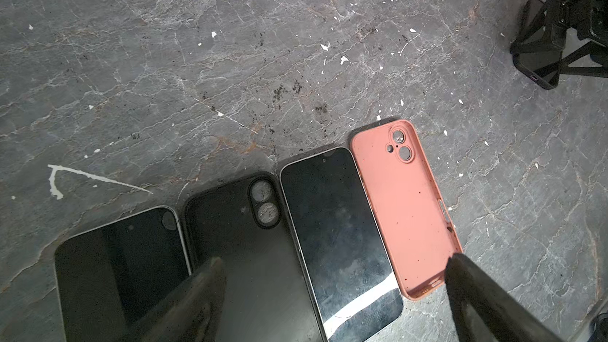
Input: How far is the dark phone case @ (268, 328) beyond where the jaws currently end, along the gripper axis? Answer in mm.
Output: 42 mm
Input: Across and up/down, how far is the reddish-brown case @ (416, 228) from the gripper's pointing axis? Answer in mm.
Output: Right by 79 mm, then down by 98 mm
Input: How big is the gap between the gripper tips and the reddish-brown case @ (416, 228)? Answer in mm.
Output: 171 mm
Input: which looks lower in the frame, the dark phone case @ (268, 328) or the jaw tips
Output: The dark phone case @ (268, 328)
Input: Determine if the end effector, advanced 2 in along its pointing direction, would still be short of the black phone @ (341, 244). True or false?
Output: True
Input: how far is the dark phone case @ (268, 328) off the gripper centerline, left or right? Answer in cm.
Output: Left by 5.2 cm
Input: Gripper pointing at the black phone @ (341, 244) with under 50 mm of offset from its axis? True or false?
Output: False
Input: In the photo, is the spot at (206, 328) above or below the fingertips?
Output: Below
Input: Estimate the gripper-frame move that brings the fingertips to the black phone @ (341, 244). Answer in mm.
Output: Right by 4 mm, then down by 91 mm, then forward by 91 mm
